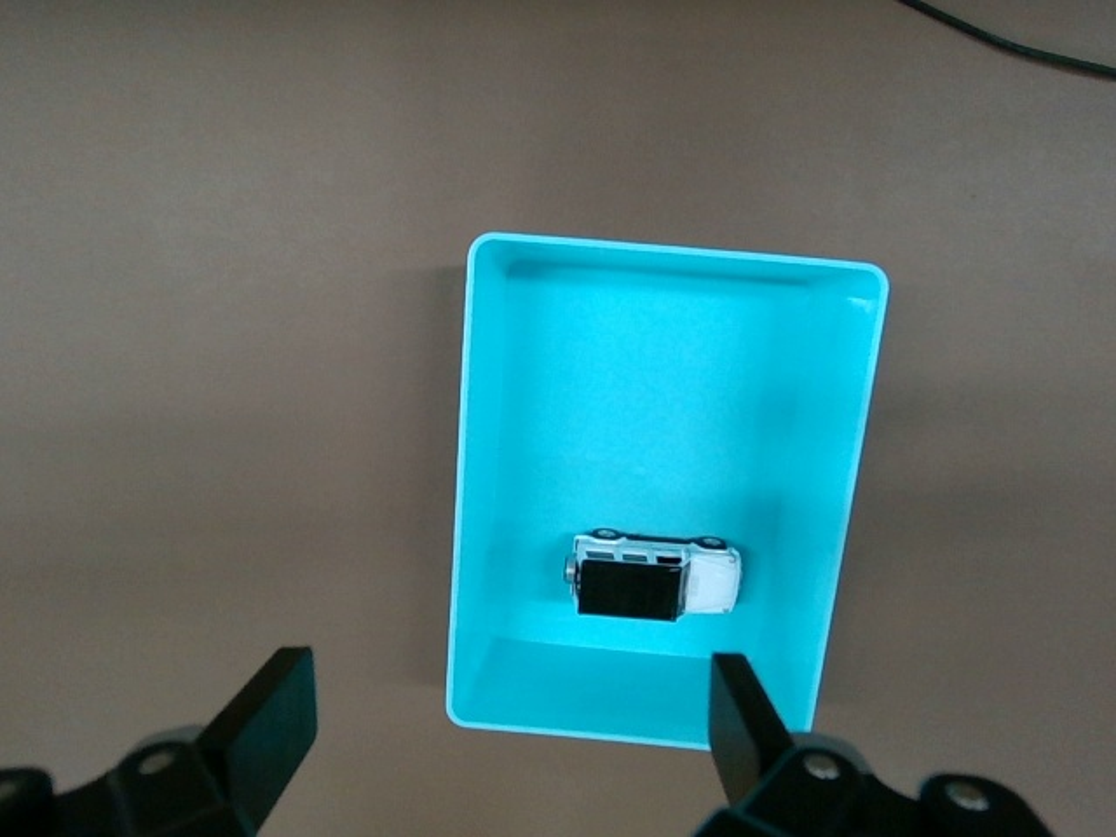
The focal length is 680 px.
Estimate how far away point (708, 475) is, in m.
0.460
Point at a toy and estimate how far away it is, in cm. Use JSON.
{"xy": [654, 578], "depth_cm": 44.0}
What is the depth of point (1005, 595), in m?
0.452
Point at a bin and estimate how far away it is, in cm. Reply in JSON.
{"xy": [492, 490], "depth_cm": 44.5}
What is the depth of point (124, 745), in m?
0.520
